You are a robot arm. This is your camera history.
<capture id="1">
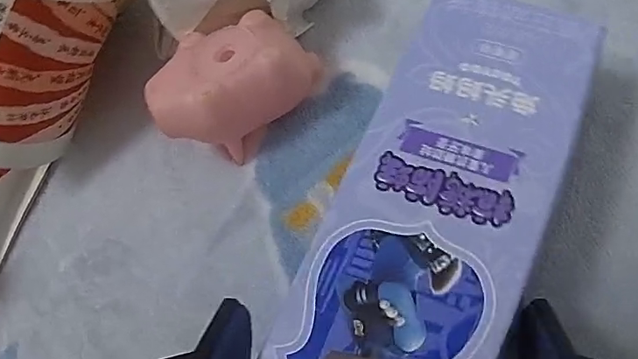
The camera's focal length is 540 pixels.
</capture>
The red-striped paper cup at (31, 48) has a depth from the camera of 13 cm.
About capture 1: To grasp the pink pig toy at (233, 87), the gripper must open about 4 cm.
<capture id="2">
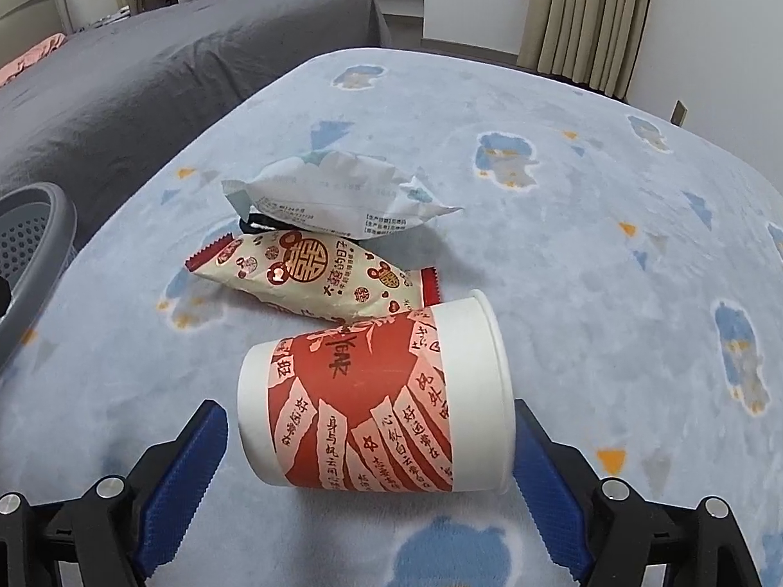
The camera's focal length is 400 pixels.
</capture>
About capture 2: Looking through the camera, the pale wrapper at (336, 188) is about 17 cm away.
